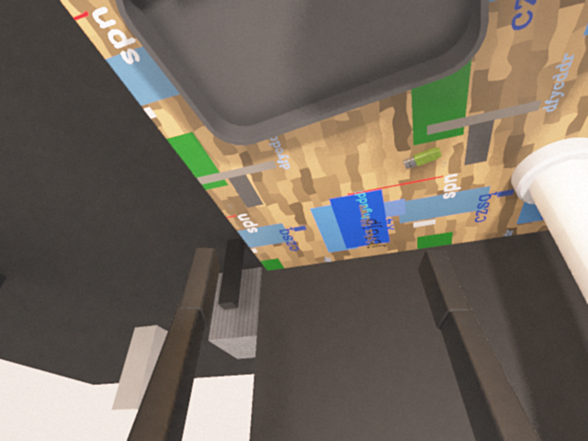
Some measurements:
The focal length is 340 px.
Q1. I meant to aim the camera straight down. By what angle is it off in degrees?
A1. 53°

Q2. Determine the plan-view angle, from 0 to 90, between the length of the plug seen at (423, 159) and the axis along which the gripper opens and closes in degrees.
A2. 31°

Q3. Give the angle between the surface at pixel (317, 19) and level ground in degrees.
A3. 0°

